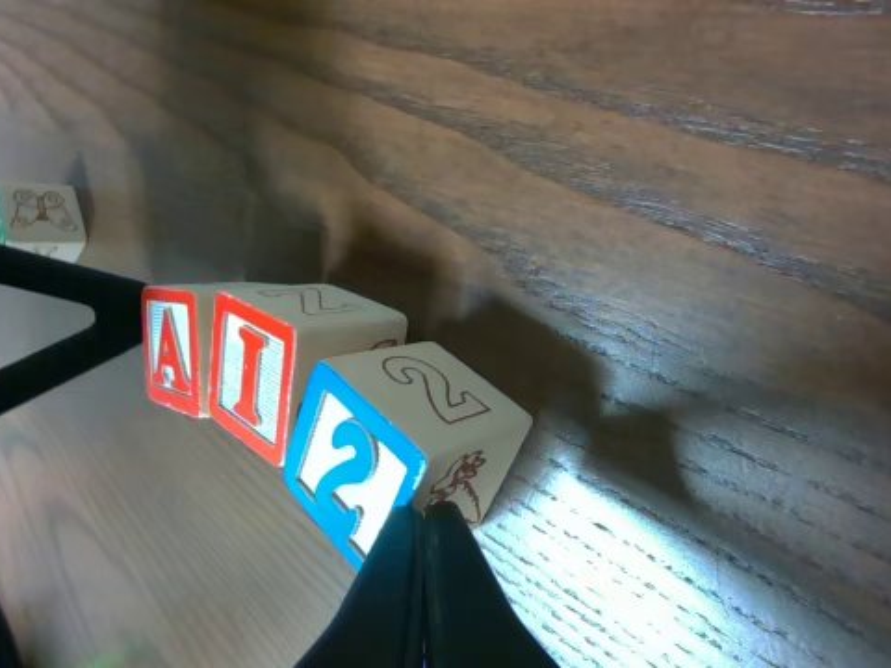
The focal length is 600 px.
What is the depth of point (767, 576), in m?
0.087
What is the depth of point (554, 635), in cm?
11.3
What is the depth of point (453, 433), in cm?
9.7
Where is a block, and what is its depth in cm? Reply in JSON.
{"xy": [411, 433], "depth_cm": 9.3}
